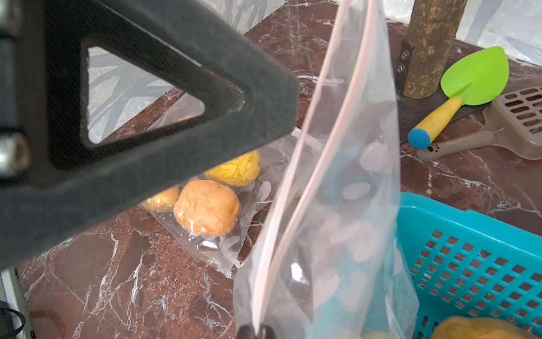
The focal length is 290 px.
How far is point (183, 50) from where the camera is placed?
0.202 ft

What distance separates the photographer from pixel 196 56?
63mm

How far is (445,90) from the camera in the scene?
0.42 metres

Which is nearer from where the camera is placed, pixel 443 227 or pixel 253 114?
pixel 253 114

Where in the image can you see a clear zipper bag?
[348, 181]

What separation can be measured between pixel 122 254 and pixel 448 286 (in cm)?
36.7

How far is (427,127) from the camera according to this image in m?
0.35

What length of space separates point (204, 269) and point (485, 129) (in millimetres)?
387

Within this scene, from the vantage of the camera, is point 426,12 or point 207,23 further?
point 426,12

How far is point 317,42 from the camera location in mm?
543

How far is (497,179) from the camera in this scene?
1.141ft

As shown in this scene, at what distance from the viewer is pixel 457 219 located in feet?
0.73

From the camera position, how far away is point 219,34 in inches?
2.55

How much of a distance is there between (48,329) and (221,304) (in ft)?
0.70

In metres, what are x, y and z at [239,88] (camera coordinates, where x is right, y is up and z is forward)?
(-0.008, 0.019, 0.073)

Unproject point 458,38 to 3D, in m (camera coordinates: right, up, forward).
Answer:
(0.317, 0.207, 0.511)

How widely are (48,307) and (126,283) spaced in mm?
104

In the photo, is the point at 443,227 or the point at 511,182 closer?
the point at 443,227
